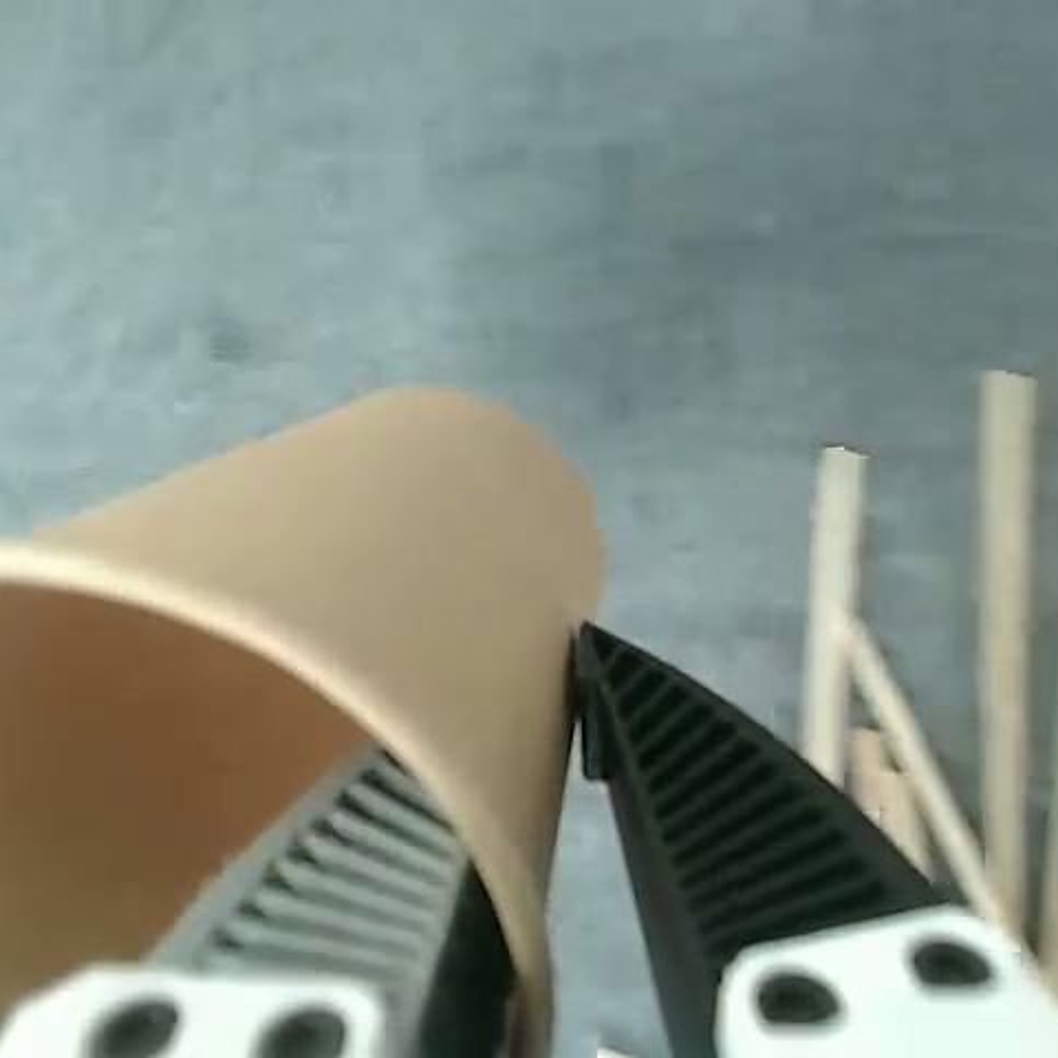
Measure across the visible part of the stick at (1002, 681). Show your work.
Actual size ≈ 12.9 cm
Edge pixels: (998, 895), (1008, 373)
Size in the image = √((1008 - 998)² + (895 - 373)²) = 522 px
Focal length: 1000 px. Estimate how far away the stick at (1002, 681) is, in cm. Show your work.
Distance from the camera = focal length × actual size / size in the image = 1000 × 12.9 / 522 = 24.7 cm
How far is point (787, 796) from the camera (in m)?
0.102
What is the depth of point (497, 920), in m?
0.099
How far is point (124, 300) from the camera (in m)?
0.254
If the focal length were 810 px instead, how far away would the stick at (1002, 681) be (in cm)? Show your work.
Distance from the camera = focal length × actual size / size in the image = 810 × 12.9 / 522 = 20.0 cm
